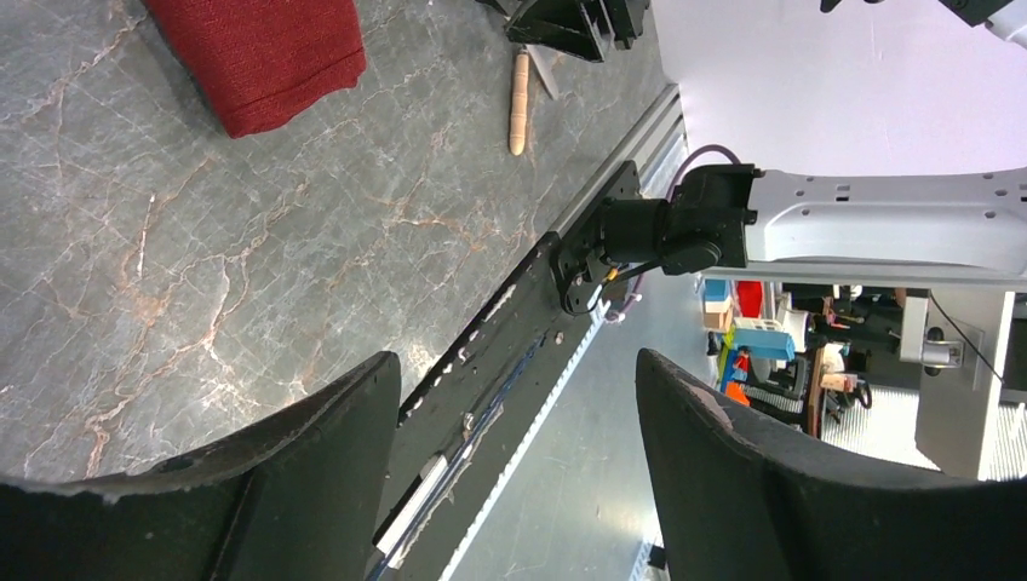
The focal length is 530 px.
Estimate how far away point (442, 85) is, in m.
0.337
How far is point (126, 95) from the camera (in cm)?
19.7
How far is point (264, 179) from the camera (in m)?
0.244
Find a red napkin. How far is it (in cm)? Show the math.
Location: (269, 51)
Edges: (189, 68), (365, 68)
Span in pixels = 365 - 189 = 176 px
True span ~ 7.4 cm
Depth = focal length * true span / span in pixels = 530 * 7.4 / 176 = 22.3 cm
